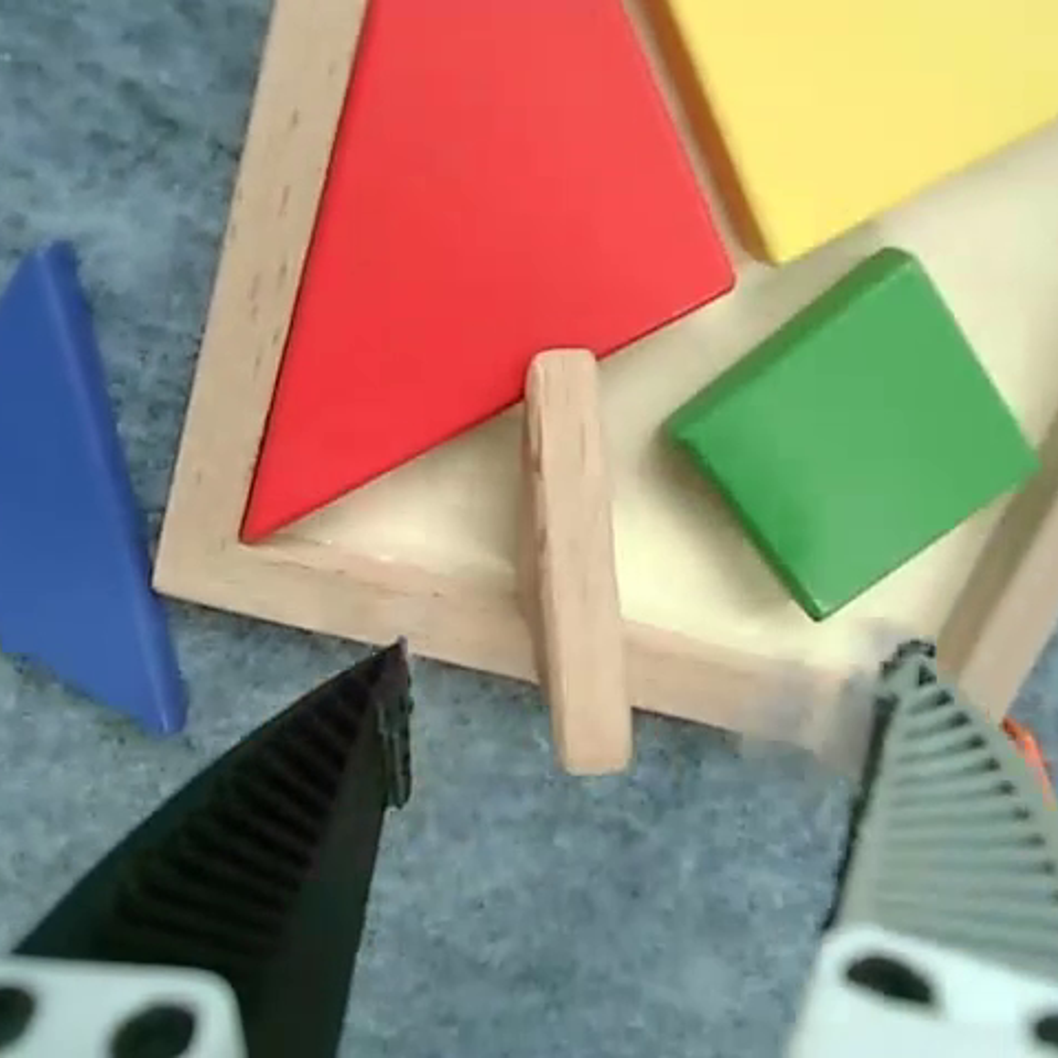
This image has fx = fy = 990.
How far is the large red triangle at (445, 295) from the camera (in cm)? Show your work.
Actual size ≈ 3.9 cm
Edges: (344, 103), (504, 408)
Apparent size = √((504 − 344)² + (408 − 103)²) = 344 px
Depth = focal length × actual size ÷ apparent size = 990 × 3.9 ÷ 344 = 11.2 cm
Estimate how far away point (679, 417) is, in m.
0.13
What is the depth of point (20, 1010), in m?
0.07
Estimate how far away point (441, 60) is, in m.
0.11
